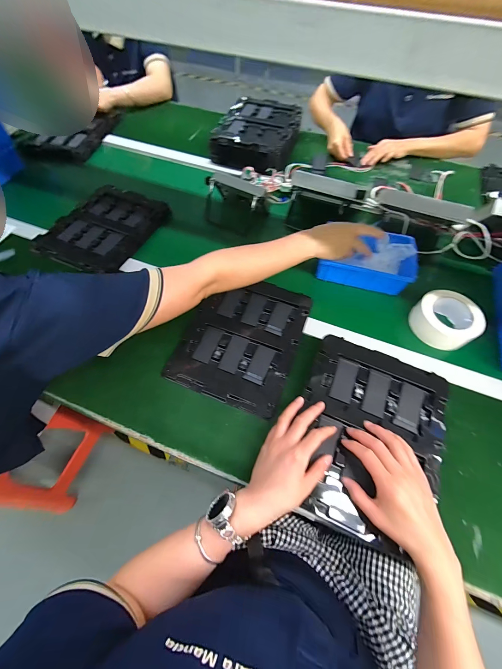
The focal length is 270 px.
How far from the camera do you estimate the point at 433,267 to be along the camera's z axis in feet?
2.44

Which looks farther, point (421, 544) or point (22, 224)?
point (22, 224)

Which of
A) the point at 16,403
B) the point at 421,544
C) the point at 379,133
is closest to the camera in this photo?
the point at 421,544

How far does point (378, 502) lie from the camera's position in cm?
34.5

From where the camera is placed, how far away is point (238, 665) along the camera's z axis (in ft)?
0.66

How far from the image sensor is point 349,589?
43.0 cm

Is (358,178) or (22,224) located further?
(358,178)

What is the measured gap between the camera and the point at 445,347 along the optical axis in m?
0.53

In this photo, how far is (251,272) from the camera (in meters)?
0.47

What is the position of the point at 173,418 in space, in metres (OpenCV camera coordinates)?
(-0.136, 0.147, 0.469)

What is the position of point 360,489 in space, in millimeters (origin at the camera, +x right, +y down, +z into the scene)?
(150, 212, 364)

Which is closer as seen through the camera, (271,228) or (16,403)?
(16,403)

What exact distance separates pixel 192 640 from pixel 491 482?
18.47 inches

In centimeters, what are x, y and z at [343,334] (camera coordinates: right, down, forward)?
(18.0, 0.0, 51.8)

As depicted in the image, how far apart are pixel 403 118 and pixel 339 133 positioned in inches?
9.38

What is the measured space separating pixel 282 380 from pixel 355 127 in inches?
39.77

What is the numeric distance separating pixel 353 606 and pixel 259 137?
3.542 feet

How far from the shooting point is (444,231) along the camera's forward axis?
625 millimetres

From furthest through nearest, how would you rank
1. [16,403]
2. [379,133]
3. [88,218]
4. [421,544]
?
[379,133], [88,218], [16,403], [421,544]

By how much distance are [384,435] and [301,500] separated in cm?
14.8

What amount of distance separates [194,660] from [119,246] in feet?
2.26

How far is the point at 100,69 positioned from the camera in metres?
1.04

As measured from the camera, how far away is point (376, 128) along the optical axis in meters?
0.92
